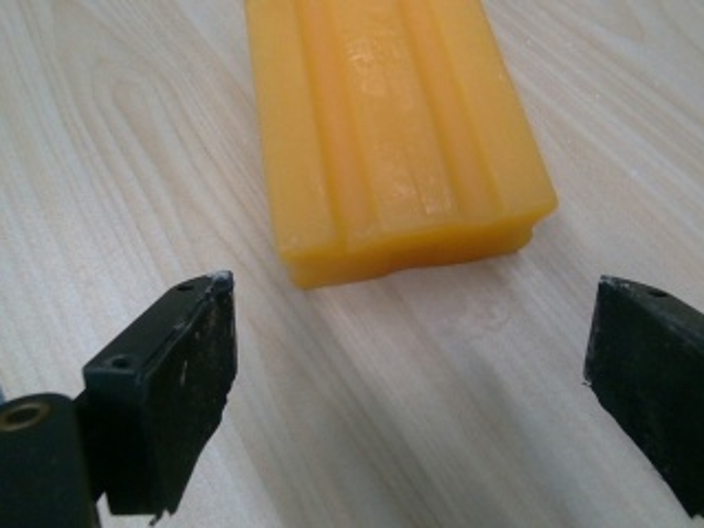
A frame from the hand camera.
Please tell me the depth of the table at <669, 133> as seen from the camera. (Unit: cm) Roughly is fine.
16
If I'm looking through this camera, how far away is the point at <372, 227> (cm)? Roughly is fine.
12
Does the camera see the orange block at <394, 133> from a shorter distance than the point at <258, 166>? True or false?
true
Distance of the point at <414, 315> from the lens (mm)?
142
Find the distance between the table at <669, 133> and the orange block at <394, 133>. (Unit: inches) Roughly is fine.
4
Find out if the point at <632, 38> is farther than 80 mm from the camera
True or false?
true
